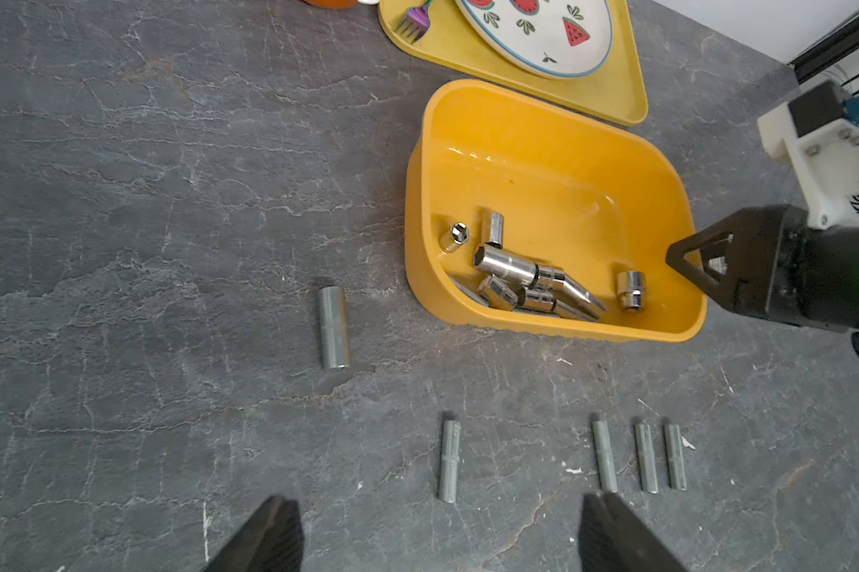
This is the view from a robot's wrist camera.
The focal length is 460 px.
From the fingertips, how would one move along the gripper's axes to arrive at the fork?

Left by 2.2 centimetres, then up by 7.2 centimetres, then forward by 38.1 centimetres

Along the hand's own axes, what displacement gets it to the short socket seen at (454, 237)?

Right by 1.2 centimetres, then down by 5.5 centimetres, then forward by 24.4 centimetres

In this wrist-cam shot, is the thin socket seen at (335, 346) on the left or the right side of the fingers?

Left

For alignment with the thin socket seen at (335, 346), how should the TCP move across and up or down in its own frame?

Left by 6.3 centimetres, then down by 8.7 centimetres

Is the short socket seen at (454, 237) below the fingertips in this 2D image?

No

